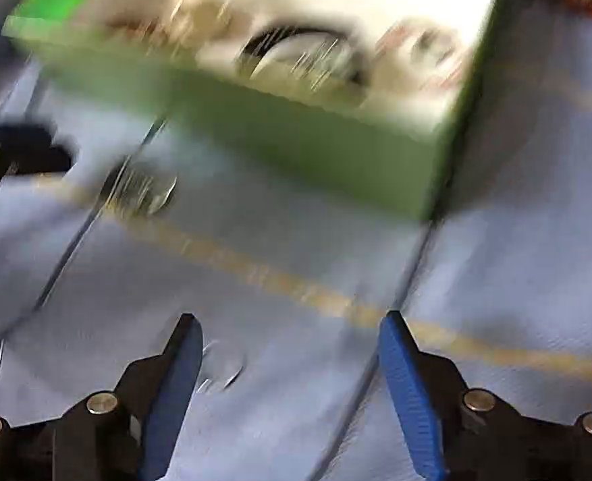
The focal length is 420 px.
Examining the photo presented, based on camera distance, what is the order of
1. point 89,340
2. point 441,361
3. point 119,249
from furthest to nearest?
point 119,249, point 89,340, point 441,361

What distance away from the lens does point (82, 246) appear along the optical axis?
20.3 centimetres

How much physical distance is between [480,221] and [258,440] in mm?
134

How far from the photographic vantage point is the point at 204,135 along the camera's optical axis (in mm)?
201

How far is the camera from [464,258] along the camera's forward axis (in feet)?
0.561

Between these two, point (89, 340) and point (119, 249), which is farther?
point (119, 249)

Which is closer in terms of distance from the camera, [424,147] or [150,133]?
[424,147]

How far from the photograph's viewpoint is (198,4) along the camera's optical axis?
0.196 meters

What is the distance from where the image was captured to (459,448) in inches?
2.66

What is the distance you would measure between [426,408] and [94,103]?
10.20 inches

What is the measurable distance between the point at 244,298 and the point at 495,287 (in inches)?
4.30

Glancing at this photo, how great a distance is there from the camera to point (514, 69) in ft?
0.666

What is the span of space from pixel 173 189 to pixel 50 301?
90 mm

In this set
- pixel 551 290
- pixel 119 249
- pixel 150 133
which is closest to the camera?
pixel 551 290

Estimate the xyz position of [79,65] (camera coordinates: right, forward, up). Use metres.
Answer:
(-0.120, 0.192, 0.095)

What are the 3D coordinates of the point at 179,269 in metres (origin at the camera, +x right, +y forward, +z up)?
(-0.055, 0.191, -0.014)

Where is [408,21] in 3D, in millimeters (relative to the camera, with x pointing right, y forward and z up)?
(70, 226, 136)

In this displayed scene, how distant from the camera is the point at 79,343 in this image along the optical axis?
17.9 cm

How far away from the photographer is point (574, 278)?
6.15 inches

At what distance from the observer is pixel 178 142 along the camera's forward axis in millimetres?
220

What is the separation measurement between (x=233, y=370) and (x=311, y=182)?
0.296 ft

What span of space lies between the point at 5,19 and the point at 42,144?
20.3 centimetres

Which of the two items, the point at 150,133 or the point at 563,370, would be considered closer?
the point at 563,370
